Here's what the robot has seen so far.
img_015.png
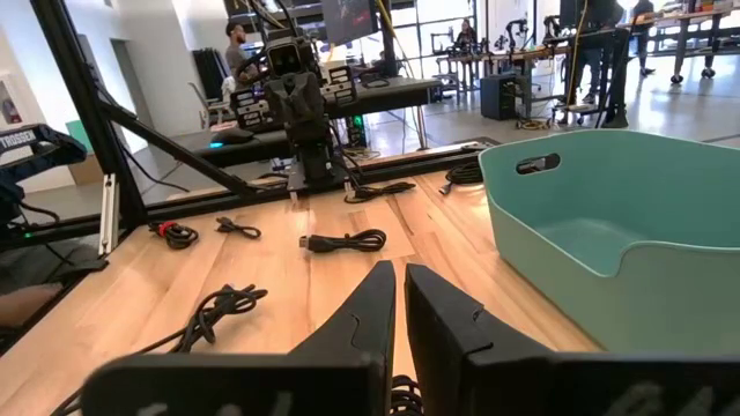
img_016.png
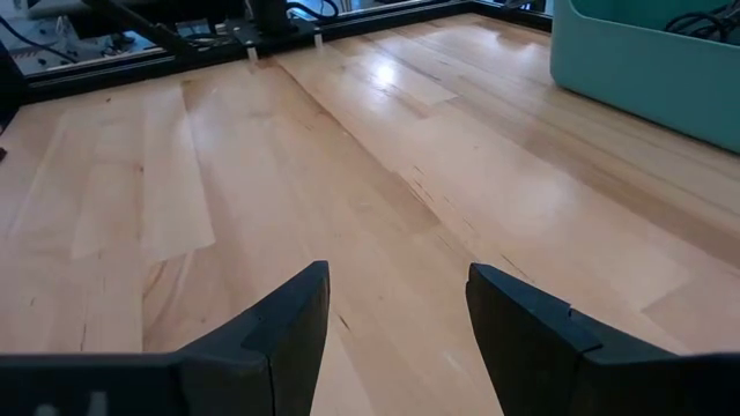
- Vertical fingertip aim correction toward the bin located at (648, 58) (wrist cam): up
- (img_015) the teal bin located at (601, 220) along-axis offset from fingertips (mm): 330
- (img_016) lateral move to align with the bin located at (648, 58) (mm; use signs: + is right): 219
